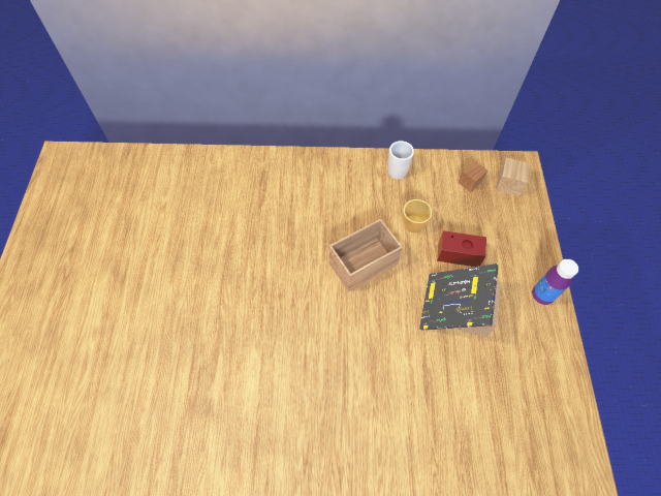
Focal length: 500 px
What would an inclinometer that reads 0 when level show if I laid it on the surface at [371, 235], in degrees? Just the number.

89

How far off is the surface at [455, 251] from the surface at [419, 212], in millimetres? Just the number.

118

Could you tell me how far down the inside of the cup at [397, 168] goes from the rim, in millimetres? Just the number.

60

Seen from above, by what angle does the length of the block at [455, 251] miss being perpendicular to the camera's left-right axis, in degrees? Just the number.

82

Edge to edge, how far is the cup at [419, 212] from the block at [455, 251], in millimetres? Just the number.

33

